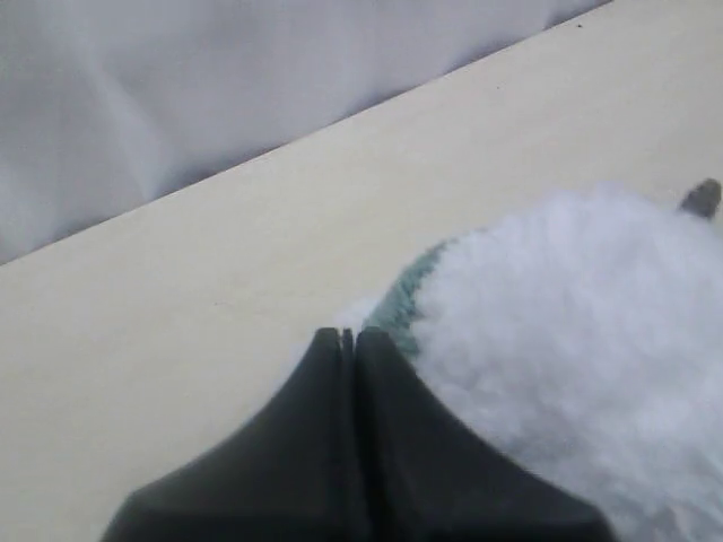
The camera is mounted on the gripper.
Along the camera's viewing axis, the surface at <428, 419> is 80 millimeters out.
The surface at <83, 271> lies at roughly 395 millimeters from the camera.
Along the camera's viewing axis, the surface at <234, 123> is 475 millimeters out.
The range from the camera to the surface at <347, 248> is 386 millimeters.
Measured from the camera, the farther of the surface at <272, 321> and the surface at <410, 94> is the surface at <410, 94>.
